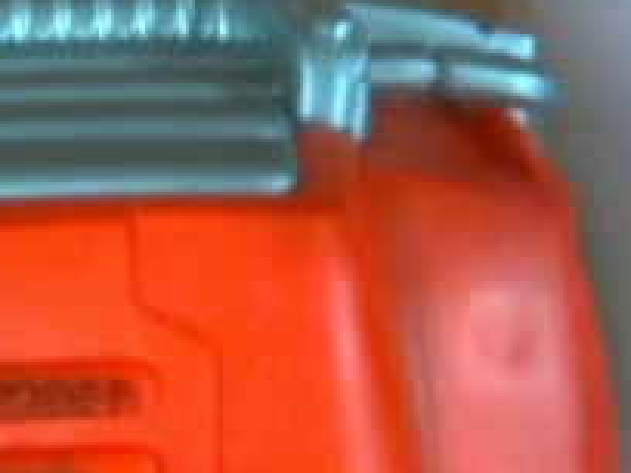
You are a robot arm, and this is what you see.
Query: If I'm looking through this camera, how far away is the point at x=474, y=344?
(1) 0.081 m
(2) 0.046 m
Result: 1
Query: the depth at the point at x=32, y=153?
(1) 0.069 m
(2) 0.039 m
Result: 1
Query: If I drew a straight line from the point at x=32, y=153 to the point at x=493, y=310, how long would it be?
(1) 0.062 m
(2) 0.169 m
(3) 0.037 m
(4) 0.102 m
Result: 3
Query: Please determine whether the point at x=242, y=412 is closer to the camera than the point at x=607, y=251.
(1) No
(2) Yes
Result: 2
Query: How far does the point at x=184, y=394 sit from the point at x=607, y=251?
(1) 0.185 m
(2) 0.084 m
(3) 0.406 m
(4) 0.038 m
Result: 1
Query: Looking at this photo, what's the depth of the point at x=184, y=394?
(1) 0.068 m
(2) 0.038 m
Result: 1
Query: Tell me how far into the scene the point at x=493, y=310 sits, measured from the camera.
(1) 0.043 m
(2) 0.012 m
(3) 0.023 m
(4) 0.082 m
Result: 4
